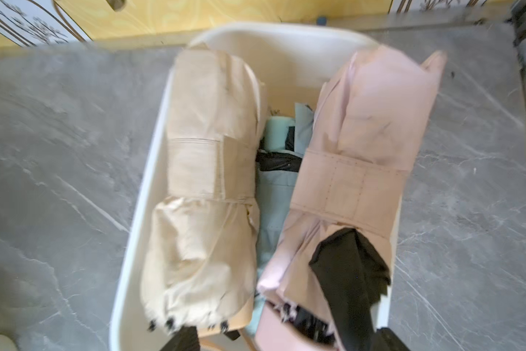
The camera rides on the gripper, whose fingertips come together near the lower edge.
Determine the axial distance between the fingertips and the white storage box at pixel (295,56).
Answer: 15cm
